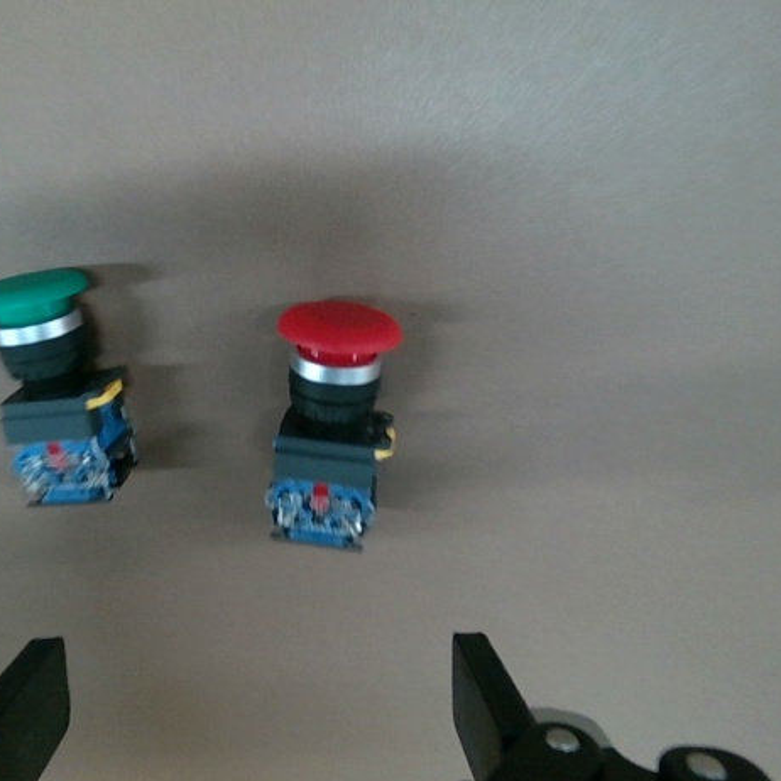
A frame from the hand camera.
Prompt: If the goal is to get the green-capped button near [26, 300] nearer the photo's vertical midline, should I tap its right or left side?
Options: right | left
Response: left

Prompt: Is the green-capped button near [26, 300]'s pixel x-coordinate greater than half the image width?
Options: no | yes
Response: no

